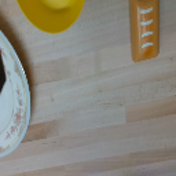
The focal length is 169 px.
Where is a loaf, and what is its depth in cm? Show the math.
Pixel: (145, 29)
Edge pixels: (131, 30), (158, 30)
Apparent size = 158 - 131 = 27 px
Physical size: about 4.7 cm
Distance = focal length * physical size / apparent size = 169 * 4.7 / 27 = 29.4 cm
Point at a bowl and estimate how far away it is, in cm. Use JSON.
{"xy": [51, 14], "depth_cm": 31.2}
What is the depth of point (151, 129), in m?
0.41
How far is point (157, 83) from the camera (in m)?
0.37
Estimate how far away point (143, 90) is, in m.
0.38
